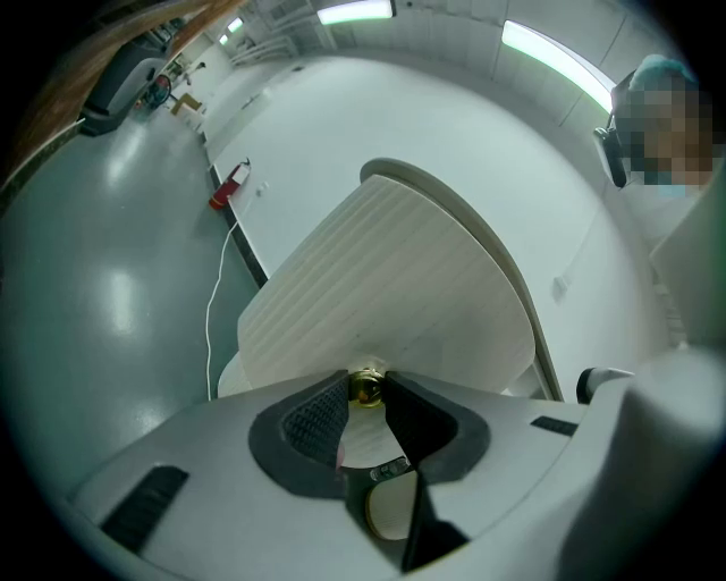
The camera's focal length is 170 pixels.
the surface at (511, 193) range from camera	0.69 m
distance the red fire extinguisher seen at (227, 188) to the surface at (208, 260)	0.72 m
the surface at (336, 199) observed depth	0.90 m
the surface at (214, 309)/the surface at (264, 174) farther from lens	The surface at (264, 174)
farther item, the surface at (413, 154) vs the red fire extinguisher seen at (227, 188)	The red fire extinguisher seen at (227, 188)
the surface at (258, 257) distance to camera	0.97 m
the surface at (258, 257) / the surface at (511, 193) distance	1.53 m
the surface at (208, 260) distance from lens	0.71 m
